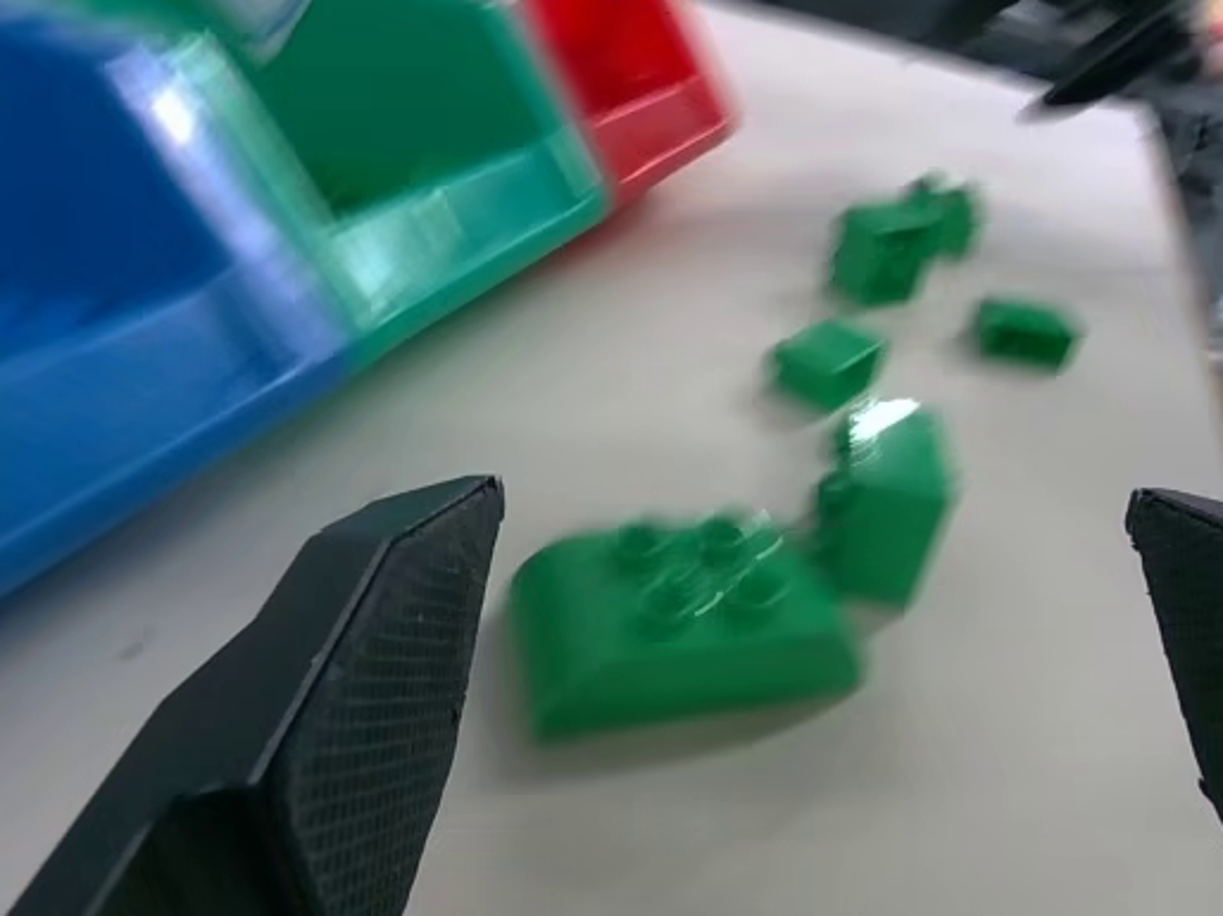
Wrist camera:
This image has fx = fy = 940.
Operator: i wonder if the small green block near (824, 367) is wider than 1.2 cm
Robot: yes
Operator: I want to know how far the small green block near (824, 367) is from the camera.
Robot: 25.8 cm
